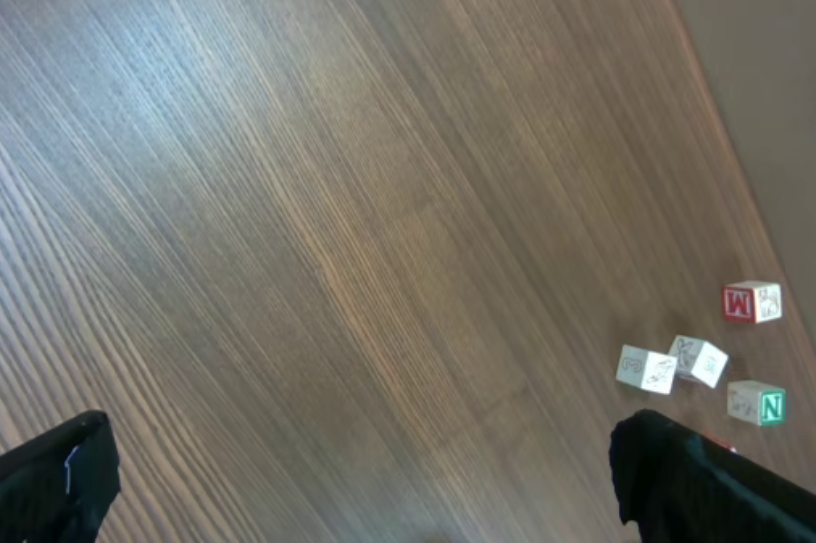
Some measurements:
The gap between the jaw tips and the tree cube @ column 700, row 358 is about 42.6 cm.
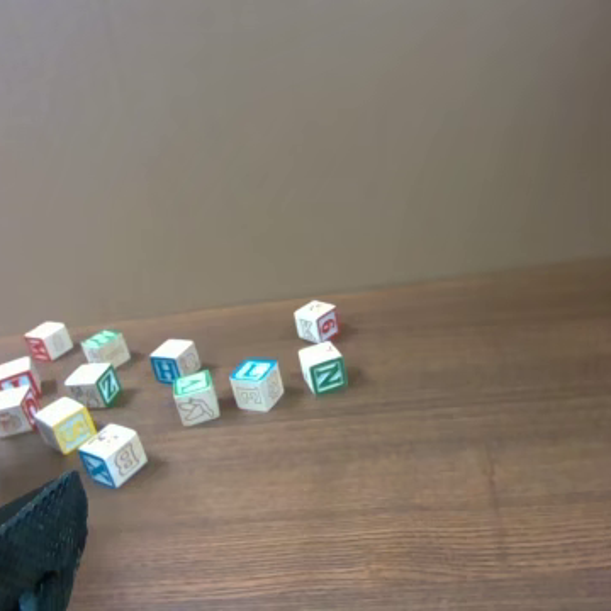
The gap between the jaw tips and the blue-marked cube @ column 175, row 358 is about 42.8 cm.
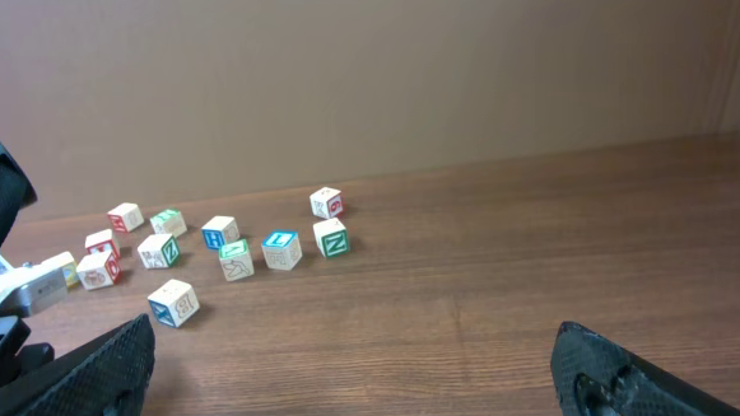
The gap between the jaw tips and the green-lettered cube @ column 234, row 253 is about 36.8 cm.
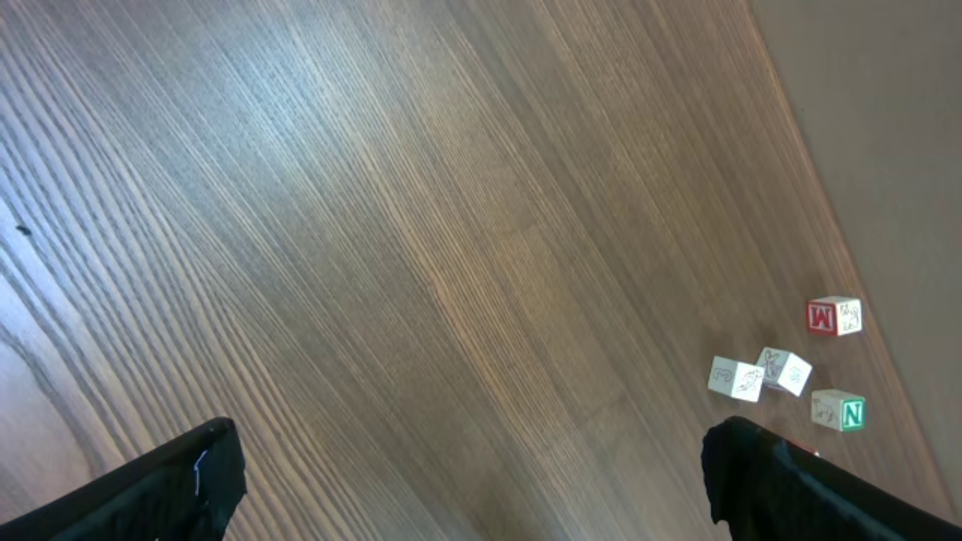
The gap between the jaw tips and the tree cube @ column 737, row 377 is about 38.5 cm.
